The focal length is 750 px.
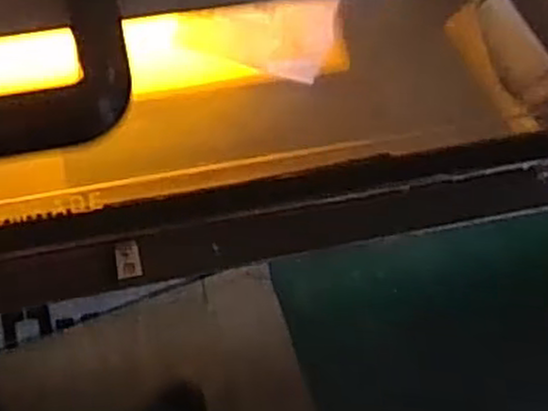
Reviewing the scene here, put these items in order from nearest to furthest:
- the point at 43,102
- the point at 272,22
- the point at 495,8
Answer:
the point at 43,102 → the point at 272,22 → the point at 495,8

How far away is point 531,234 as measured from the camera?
65.63 inches

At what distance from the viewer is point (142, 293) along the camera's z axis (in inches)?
56.85

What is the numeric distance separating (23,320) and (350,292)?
75.4 centimetres

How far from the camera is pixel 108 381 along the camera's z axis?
141.0 centimetres

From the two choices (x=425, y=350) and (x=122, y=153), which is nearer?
(x=122, y=153)

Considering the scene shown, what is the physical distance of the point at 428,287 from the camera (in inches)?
66.64

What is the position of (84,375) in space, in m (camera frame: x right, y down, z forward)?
(-0.364, 0.327, 1.406)

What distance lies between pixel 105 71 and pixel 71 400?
1.26m

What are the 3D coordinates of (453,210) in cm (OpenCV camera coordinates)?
(27.0, 1.0, 115.8)

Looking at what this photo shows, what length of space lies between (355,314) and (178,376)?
50.8 centimetres

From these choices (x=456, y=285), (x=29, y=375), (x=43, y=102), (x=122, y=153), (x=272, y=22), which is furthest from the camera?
(x=456, y=285)

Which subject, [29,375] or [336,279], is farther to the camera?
[336,279]

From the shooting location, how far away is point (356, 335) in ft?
5.73

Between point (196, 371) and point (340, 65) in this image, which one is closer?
point (340, 65)

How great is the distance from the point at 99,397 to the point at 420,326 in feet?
2.32

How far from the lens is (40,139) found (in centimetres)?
26.0

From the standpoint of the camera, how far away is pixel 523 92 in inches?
36.85

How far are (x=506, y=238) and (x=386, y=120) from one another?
0.83 m

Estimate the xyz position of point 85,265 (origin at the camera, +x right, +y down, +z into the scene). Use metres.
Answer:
(-0.160, 0.051, 0.629)

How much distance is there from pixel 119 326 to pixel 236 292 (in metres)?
0.23

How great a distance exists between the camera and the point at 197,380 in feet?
4.66

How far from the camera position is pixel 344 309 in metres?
1.77
